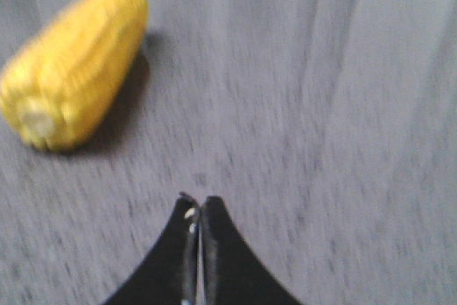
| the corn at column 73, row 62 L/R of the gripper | left |
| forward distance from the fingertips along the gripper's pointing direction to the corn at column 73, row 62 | 10.7 centimeters |
